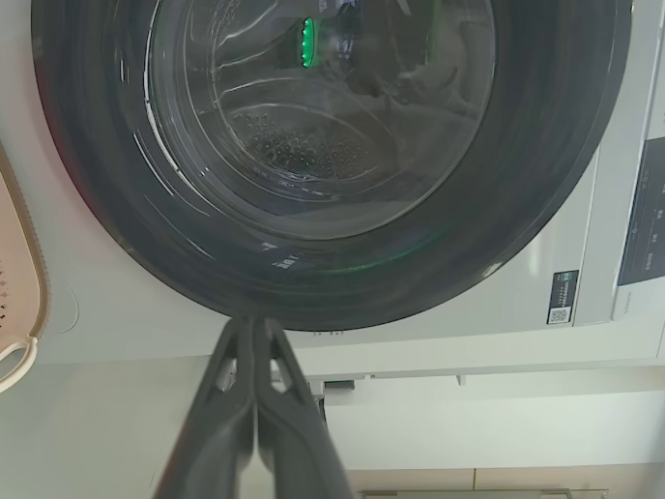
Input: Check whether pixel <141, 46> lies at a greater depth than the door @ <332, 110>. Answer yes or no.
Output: no
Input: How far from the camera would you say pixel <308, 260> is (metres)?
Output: 0.503 m
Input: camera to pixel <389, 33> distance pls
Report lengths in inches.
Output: 18.8 in
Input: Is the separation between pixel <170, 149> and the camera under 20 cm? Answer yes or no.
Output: no
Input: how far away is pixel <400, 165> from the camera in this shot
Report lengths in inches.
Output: 19.7 in
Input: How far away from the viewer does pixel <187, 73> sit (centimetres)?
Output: 46.5 cm
